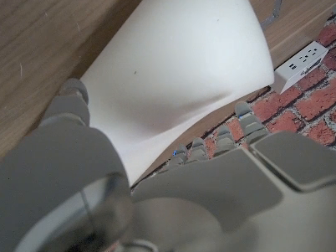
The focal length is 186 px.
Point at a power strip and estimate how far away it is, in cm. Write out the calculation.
Position in the image: (302, 58)
Endpoints: (291, 58), (304, 75)
Size in the image = √((304 - 291)² + (75 - 58)²) = 21 px
Real size ≈ 5.8 cm
Depth = focal length × real size / size in the image = 186 × 5.8 / 21 = 51.4 cm
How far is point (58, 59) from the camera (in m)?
0.19
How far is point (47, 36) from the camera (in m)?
0.17
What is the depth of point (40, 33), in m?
0.17
